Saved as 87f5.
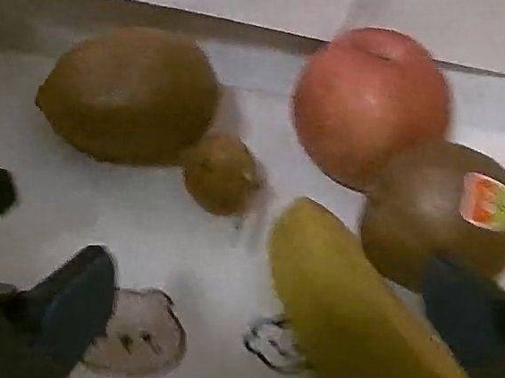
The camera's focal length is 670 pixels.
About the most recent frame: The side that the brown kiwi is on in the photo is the right.
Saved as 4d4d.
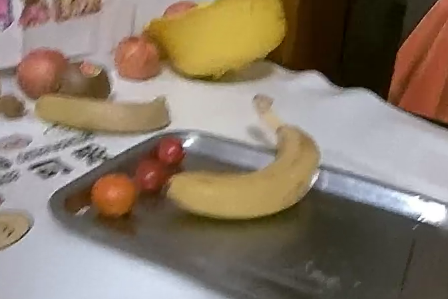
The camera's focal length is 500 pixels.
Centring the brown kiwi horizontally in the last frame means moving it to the right.
